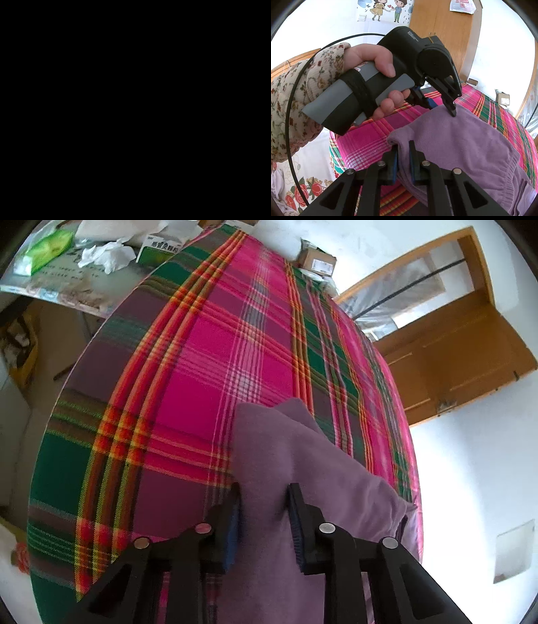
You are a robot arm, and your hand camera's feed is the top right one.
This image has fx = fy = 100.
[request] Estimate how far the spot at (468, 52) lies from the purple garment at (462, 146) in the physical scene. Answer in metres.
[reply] Best guess: 1.008 m.
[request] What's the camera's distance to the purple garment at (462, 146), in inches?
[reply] Depth: 5.0 in.
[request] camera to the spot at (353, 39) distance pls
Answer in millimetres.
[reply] Maybe 713 mm.
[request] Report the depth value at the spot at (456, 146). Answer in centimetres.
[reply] Its depth is about 12.8 cm.
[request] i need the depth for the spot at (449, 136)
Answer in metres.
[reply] Somewhere near 0.140 m.
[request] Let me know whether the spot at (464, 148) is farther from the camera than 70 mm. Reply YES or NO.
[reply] YES
